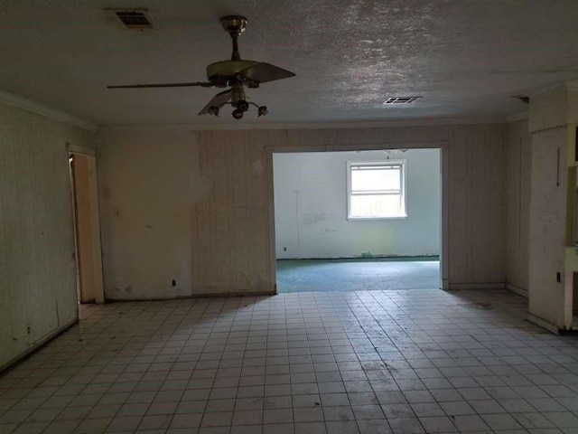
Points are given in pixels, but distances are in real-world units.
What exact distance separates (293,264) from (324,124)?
3505 mm

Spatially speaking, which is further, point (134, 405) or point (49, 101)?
point (49, 101)

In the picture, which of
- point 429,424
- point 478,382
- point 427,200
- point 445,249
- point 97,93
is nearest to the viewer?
point 429,424

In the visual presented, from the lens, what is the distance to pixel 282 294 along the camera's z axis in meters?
5.69

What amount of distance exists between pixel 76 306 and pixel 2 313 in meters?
1.36

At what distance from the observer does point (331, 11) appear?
203 centimetres

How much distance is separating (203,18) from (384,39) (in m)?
1.11

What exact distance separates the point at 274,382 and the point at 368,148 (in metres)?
3.68

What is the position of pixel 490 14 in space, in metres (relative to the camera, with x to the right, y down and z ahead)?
(1.09, -1.09, 2.12)

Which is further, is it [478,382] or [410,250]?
[410,250]

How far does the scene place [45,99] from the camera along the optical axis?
3.74 metres

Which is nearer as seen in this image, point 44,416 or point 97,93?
point 44,416

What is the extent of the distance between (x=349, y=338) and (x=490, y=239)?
304 cm

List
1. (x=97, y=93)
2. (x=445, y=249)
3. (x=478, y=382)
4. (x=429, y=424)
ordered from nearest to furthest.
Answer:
(x=429, y=424) → (x=478, y=382) → (x=97, y=93) → (x=445, y=249)

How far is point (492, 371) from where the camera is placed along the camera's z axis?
311 cm

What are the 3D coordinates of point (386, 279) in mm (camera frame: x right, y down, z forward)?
(1610, 1031, 6438)

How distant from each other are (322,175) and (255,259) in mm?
3544

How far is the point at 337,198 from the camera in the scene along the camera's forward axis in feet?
28.2

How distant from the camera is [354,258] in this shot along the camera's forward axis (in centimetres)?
860

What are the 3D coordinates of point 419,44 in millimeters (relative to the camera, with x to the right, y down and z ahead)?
(846, -1116, 2541)

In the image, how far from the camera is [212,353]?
3607mm

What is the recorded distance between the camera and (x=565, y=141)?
3691mm

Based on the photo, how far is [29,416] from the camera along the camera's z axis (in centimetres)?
267
